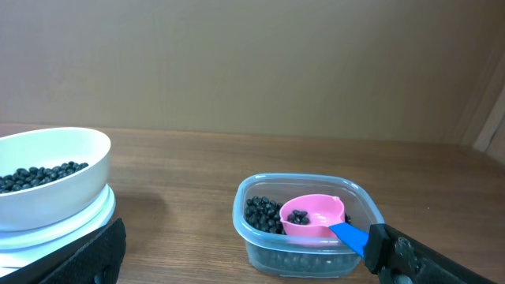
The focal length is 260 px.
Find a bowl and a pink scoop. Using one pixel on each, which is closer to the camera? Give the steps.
Bowl: pixel (37, 206), depth ~ 25.6 cm
Pink scoop: pixel (323, 205), depth ~ 32.1 cm
Depths: 25.6 < 32.1
Closer to the camera: bowl
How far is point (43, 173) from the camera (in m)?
0.357
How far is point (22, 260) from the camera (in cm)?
26.5
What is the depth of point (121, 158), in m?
0.503
